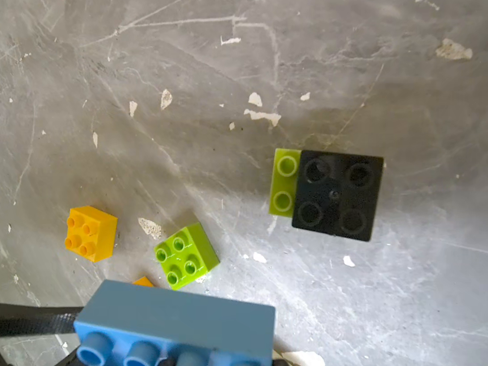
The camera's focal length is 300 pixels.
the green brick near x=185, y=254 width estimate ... 3.6 centimetres
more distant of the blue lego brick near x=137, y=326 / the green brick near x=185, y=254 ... the green brick
